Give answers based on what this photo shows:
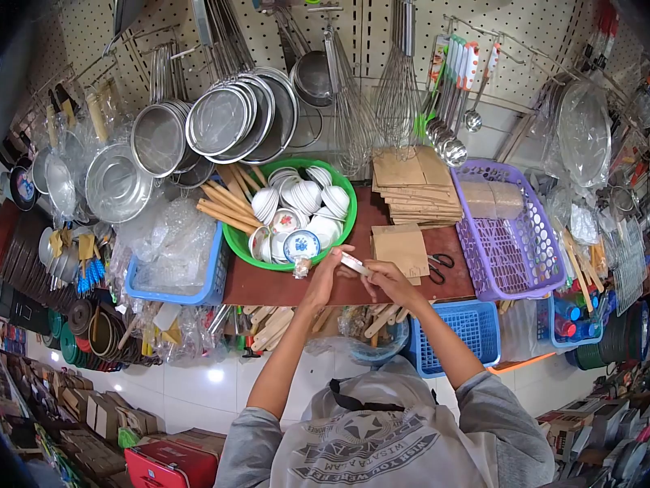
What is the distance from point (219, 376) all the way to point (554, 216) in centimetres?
424.3

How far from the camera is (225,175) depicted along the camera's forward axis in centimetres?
63.1

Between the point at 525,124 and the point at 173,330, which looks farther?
the point at 173,330

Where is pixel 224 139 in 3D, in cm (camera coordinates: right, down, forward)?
(-17.0, -17.5, 37.3)

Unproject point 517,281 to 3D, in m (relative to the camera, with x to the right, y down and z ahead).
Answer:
(0.602, 0.119, 0.607)

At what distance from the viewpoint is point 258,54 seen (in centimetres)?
41.3

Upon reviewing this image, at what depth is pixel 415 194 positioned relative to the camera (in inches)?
23.89

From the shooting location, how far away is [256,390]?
1.220 feet

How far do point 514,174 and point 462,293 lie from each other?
1.555 ft

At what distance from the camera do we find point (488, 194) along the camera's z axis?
2.151 feet

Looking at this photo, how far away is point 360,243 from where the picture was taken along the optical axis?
0.739 m

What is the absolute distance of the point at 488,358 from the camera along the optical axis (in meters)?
0.868

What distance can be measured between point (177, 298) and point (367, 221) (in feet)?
1.899

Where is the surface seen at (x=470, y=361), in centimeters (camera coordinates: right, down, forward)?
(26.4, 21.6, 36.3)

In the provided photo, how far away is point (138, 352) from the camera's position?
3.290 feet

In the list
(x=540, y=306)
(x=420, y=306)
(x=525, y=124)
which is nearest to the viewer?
(x=420, y=306)

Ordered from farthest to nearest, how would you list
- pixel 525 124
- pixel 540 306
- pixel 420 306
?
pixel 540 306 > pixel 525 124 > pixel 420 306

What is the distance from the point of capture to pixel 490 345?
0.897 meters

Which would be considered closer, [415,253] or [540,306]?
[415,253]

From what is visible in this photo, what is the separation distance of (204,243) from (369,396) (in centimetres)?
50.8

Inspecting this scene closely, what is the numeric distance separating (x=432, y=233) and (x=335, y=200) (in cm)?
34.3

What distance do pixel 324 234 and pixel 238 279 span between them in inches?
11.66

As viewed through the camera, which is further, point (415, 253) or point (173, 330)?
point (173, 330)
